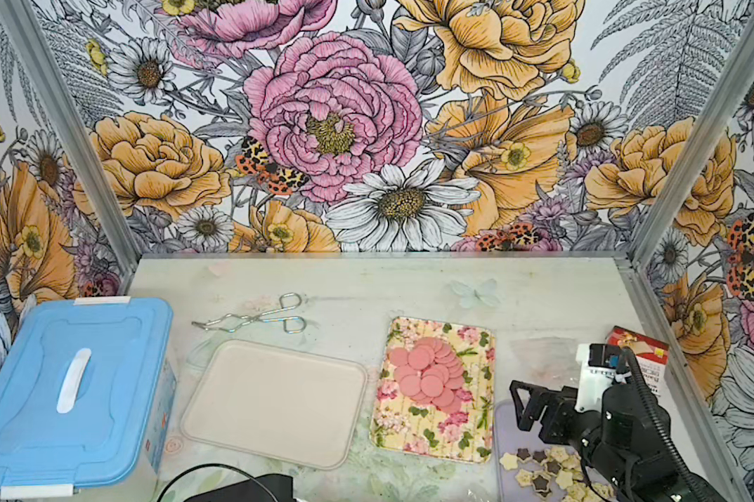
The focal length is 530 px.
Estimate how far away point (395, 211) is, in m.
1.19
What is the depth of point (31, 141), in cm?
91.1
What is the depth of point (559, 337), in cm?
109.4
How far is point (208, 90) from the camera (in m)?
0.97
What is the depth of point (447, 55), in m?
0.93
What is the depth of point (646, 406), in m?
0.58
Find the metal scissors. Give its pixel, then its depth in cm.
(288, 303), 115.6 cm
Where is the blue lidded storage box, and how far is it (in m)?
(80, 412), 0.788 m
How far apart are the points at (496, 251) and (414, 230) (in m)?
0.21
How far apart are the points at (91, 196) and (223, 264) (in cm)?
30.3
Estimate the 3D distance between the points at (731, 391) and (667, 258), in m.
0.33
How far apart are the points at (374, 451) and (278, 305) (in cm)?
39.0
